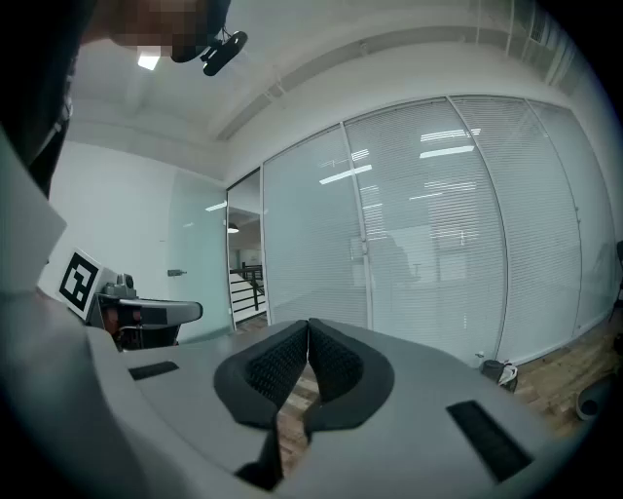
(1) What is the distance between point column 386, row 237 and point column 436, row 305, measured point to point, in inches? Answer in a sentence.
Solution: Measured in 3D, the distance from point column 386, row 237 to point column 436, row 305 is 25.7in.
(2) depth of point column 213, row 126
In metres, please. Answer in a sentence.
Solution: From the lens, point column 213, row 126 is about 2.007m away.
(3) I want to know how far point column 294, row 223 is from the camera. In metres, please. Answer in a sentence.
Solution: Along the camera's viewing axis, point column 294, row 223 is 1.515m out.
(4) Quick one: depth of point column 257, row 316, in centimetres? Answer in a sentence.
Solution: From where the picture was taken, point column 257, row 316 is about 259.7cm away.
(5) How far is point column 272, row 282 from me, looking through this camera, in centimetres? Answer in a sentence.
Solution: In this image, the depth of point column 272, row 282 is roughly 165.8cm.
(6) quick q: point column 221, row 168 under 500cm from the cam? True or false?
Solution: True.
